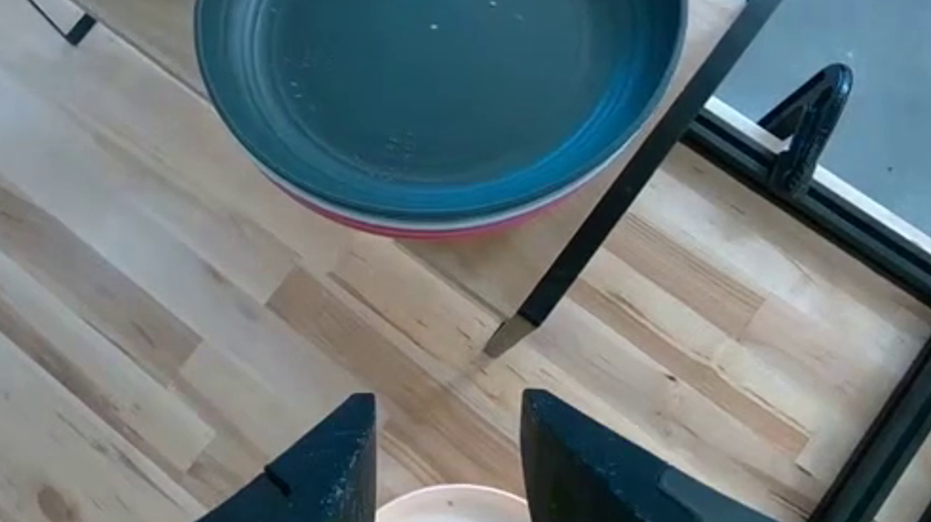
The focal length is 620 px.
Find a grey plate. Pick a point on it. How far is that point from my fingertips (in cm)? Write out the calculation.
Where the fingertips would meet: at (451, 417), depth ~ 10.9 cm
Grey plate: at (432, 92), depth ~ 25.9 cm
Ahead = object depth - fingertip depth = 25.9 - 10.9 = 15.0 cm
Right of the fingertips ~ 0.6 cm
Down from the fingertips ~ -11.1 cm
Total distance = sqrt(ahead**2 + right**2 + down**2) = sqrt(15.0**2 + 0.6**2 + (-11.1)**2) = 18.7 cm
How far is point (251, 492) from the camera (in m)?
0.069
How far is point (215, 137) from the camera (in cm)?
46.0
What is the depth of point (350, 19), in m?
0.271
